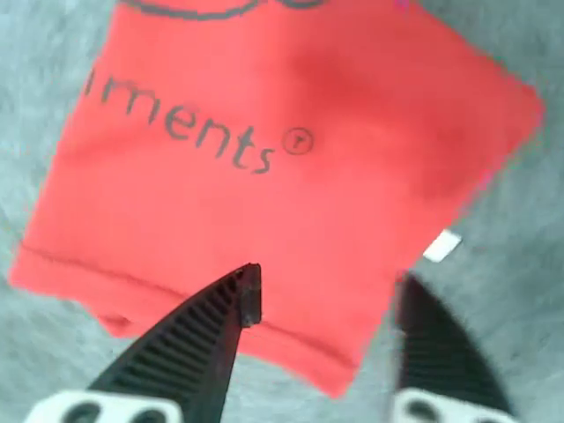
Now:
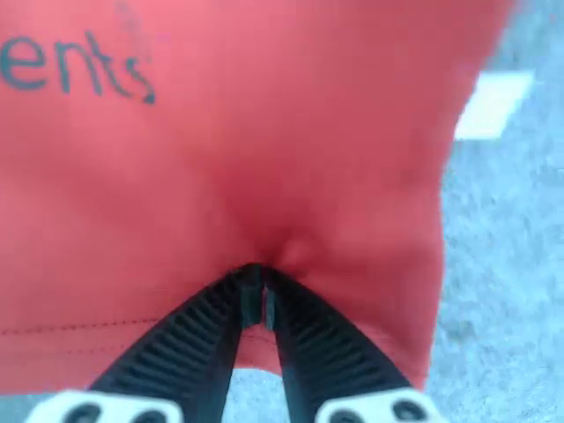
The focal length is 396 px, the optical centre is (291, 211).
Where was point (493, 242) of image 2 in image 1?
out of view
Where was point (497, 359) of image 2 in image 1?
out of view
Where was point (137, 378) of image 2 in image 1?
on the gripper
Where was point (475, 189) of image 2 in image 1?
out of view
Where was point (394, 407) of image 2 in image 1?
on the gripper
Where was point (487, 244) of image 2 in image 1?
out of view
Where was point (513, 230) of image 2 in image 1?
out of view
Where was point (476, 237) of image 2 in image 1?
out of view
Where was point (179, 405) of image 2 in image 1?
on the gripper
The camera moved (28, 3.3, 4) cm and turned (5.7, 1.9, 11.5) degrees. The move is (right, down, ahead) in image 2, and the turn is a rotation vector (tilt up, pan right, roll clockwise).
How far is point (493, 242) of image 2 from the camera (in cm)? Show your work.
Same point in image 1: out of view, so can't triangulate
Depth by eye ≈ 18.5 cm
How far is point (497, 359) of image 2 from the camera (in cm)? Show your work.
Same point in image 1: out of view, so can't triangulate
Depth by eye ≈ 20.6 cm
